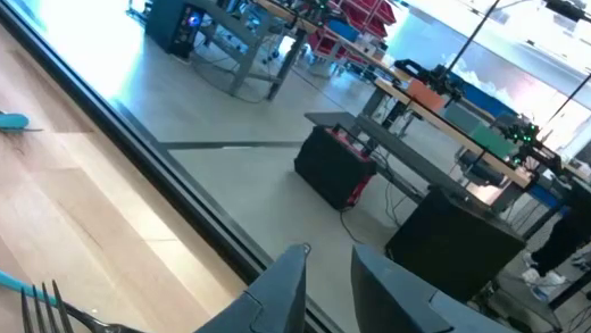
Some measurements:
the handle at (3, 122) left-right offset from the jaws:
left 27.3 cm
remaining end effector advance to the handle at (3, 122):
23.0 cm
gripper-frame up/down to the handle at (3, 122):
up 0.6 cm
